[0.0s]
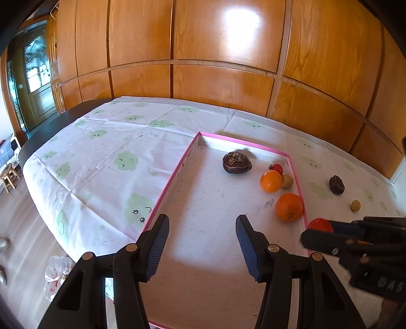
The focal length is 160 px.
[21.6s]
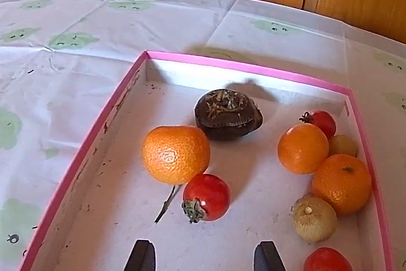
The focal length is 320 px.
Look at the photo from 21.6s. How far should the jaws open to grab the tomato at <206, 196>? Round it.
3 centimeters
